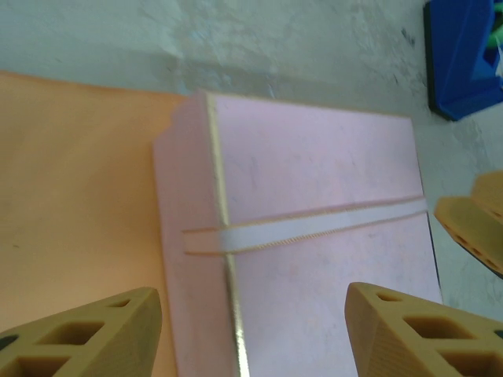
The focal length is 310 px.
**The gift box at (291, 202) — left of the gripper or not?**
No

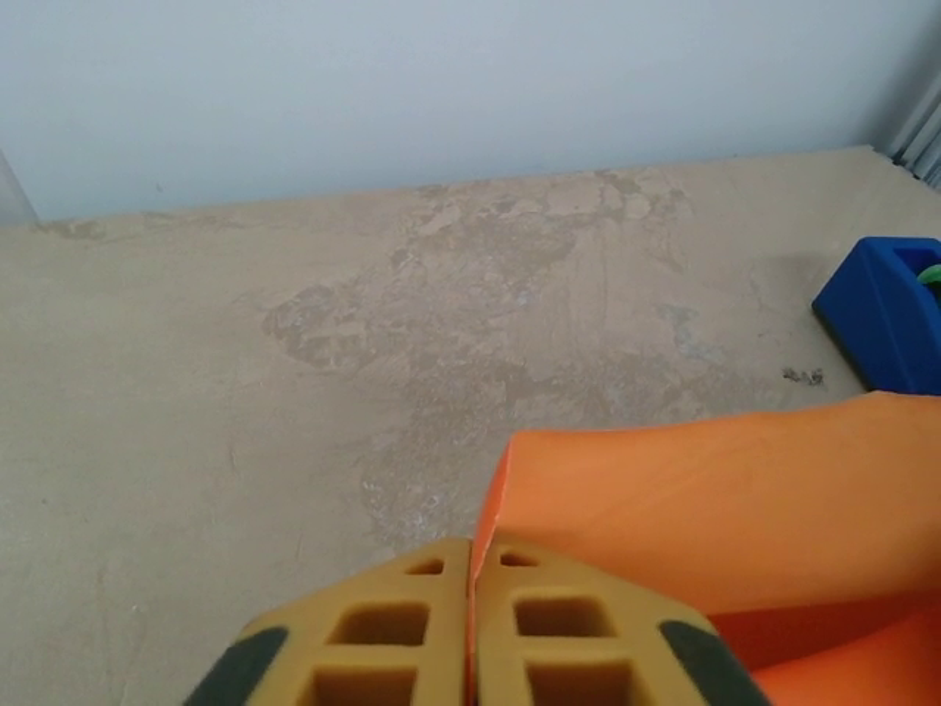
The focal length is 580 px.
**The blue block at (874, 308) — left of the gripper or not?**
No

